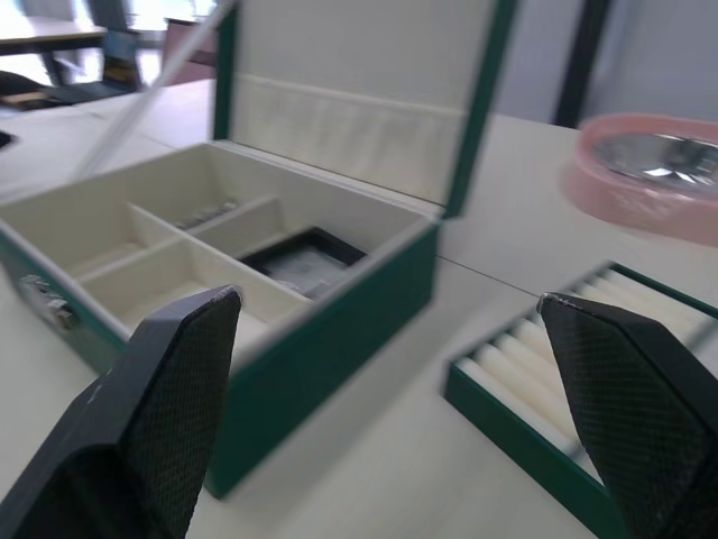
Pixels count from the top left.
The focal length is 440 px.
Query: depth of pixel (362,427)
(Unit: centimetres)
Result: 20.8 cm
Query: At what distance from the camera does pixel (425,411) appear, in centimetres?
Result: 21.5 cm
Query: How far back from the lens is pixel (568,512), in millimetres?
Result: 176 mm
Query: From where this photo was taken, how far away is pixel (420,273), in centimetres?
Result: 25.0 cm
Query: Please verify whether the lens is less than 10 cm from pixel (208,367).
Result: Yes
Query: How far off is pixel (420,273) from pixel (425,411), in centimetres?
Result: 7.6 cm
